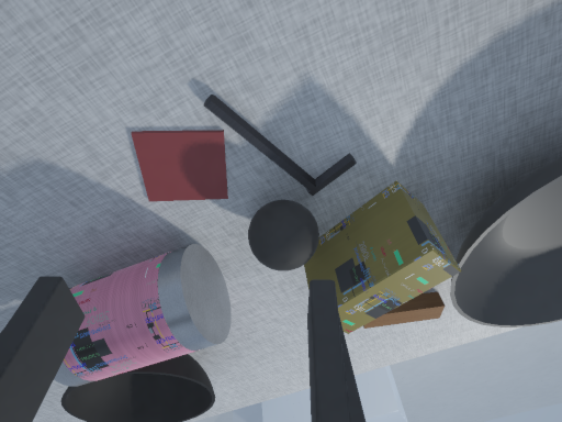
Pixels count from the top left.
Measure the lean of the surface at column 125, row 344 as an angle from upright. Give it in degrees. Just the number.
63

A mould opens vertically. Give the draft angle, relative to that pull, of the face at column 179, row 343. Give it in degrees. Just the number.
84

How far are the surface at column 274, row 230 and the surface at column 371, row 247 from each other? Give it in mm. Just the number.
61

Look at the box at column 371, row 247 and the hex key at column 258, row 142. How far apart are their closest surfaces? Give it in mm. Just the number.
33

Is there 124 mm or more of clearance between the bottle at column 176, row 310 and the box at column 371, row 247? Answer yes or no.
No.

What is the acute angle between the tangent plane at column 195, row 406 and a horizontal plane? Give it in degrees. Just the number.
69

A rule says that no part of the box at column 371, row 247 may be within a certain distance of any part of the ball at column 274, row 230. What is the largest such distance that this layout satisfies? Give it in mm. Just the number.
18

